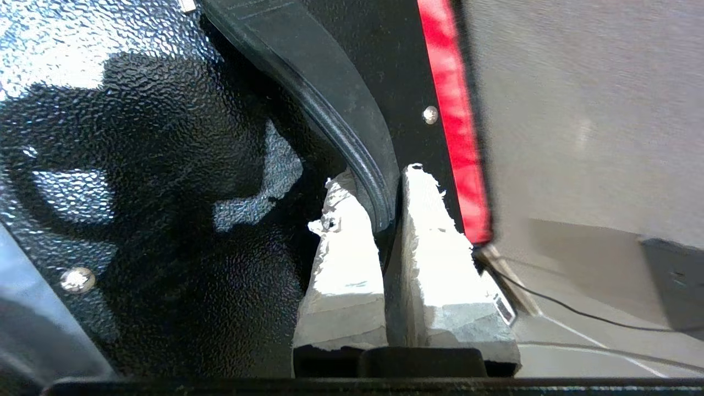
Can you tell how far the surface at (71, 171) is from the camera?
1: 19.0 cm
2: 31.1 cm
3: 11.6 cm
3
Depth estimate for the surface at (132, 77), please.
1: 22.0 cm
2: 42.5 cm
3: 82.2 cm
4: 11.4 cm
4
At what distance from the camera does the surface at (131, 44) appear?
1: 19.0 cm
2: 6.7 cm
3: 4.0 cm
4: 11.3 cm
4
What's the distance between the surface at (142, 330) and the surface at (190, 169)?
1: 20.8 cm
2: 11.2 cm
3: 6.1 cm
3
Camera distance of the surface at (140, 84)?
1: 11.5 cm
2: 5.3 cm
1
Taking depth into account, what's the distance between the surface at (132, 77) and the surface at (71, 171)?
1: 8.1 cm
2: 17.6 cm
3: 38.2 cm
4: 3.7 cm
4
please estimate depth for the surface at (142, 330)
1: 4.4 cm
2: 7.4 cm
3: 12.6 cm
4: 2.6 cm
3
